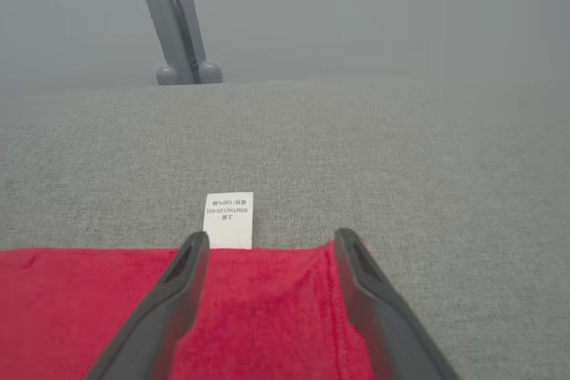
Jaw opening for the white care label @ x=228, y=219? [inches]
1.0 in

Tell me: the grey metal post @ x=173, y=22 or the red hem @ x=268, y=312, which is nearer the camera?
the red hem

